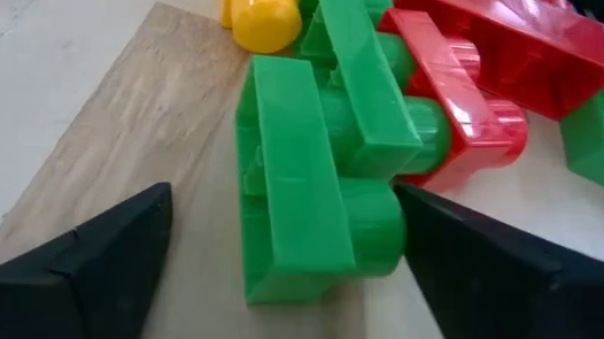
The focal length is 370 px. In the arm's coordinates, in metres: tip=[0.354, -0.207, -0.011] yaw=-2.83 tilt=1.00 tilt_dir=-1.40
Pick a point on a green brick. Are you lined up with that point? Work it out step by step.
Green brick: at (589, 126)
Where the gripper would land if lowered vertically: (288, 200)
Offset right in the picture ≈ 0.132 m
Offset up in the picture ≈ 0.046 m
Picture right, in the arm's axes = (cos(yaw), sin(yaw)) = (cos(-2.83), sin(-2.83)) = (-0.952, -0.307)
Picture up, in the arm's axes = (-sin(yaw), cos(yaw)) = (0.307, -0.952)
Move = offset right · picture right + offset up · picture up = 0.132 · (-0.952, -0.307) + 0.046 · (0.307, -0.952) = (-0.112, -0.084) m
Goal = tip + move = (0.354, -0.207) + (-0.112, -0.084) = (0.242, -0.291) m
Distance to move = √((-0.112)² + (-0.084)²) = 0.140 m
Lined up (within 0.02 m)? 0.140 ≥ 0.02, so no
